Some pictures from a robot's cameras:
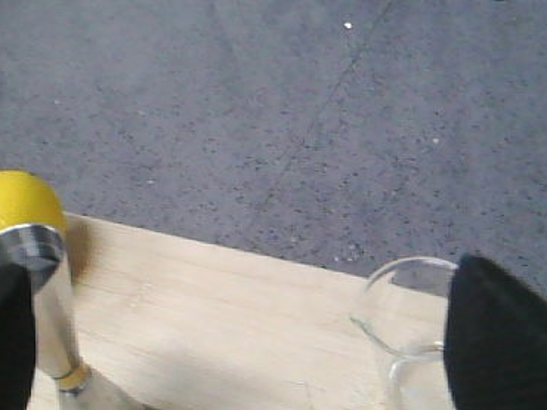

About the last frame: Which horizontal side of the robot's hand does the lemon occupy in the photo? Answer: left
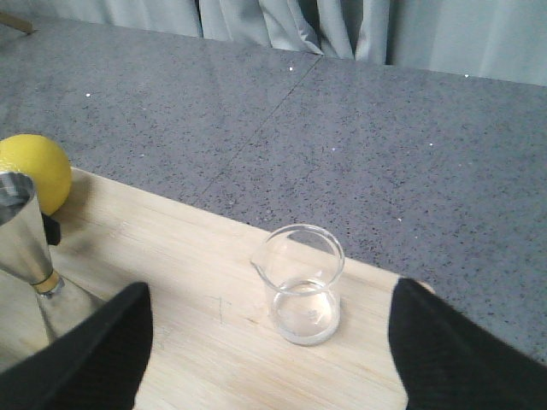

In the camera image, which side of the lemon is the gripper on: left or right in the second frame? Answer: right
